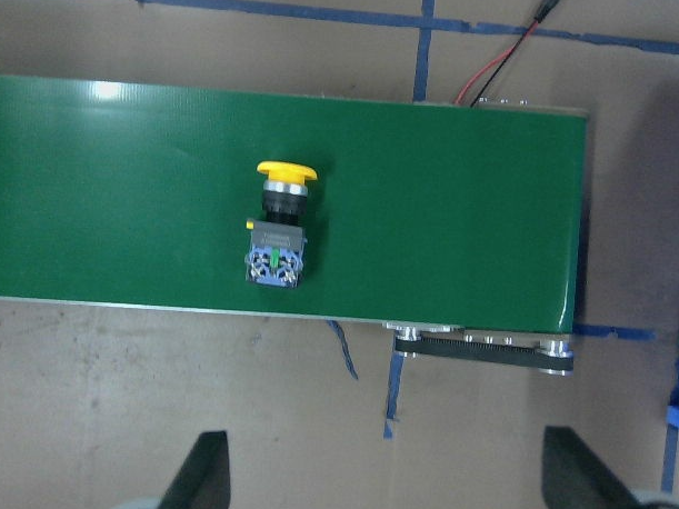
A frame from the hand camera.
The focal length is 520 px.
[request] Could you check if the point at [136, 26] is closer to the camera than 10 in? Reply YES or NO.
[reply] NO
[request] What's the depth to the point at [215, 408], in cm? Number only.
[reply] 42.6
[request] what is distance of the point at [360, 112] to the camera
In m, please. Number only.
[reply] 0.354
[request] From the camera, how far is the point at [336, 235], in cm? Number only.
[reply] 35.5
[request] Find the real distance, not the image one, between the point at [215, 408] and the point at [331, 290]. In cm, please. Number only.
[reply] 15.8
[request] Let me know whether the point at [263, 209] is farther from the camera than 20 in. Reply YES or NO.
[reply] NO
